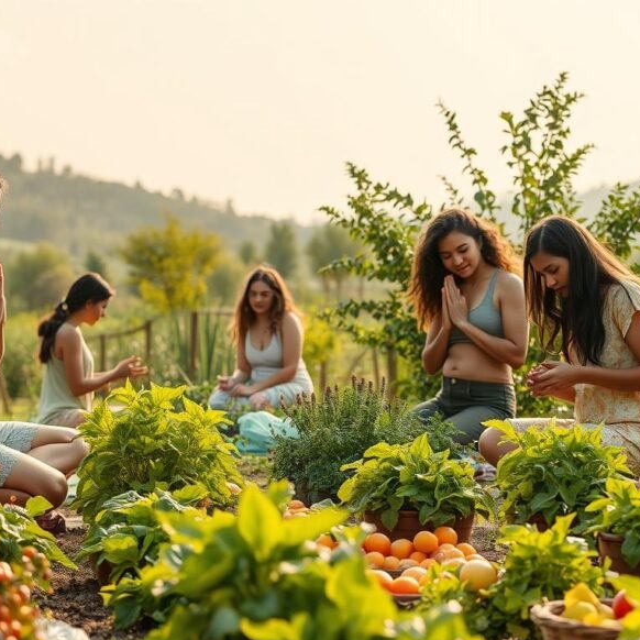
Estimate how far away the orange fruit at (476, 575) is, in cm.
308.8
